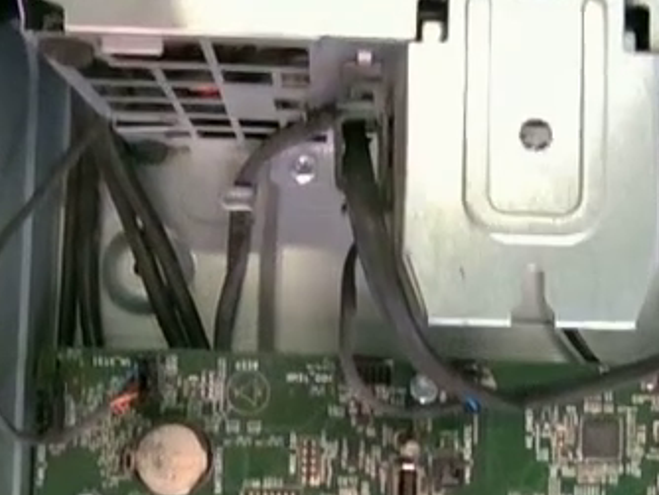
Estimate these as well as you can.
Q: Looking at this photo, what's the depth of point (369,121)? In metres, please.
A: Looks like 0.169 m.
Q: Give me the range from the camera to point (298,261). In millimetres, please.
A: It's roughly 239 mm from the lens.
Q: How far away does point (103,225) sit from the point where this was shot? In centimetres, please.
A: About 24.1 cm from the camera.
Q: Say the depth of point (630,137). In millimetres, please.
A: Around 148 mm.
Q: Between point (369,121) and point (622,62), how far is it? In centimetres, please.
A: Close to 5.1 cm.
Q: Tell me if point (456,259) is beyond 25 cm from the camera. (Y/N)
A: N.
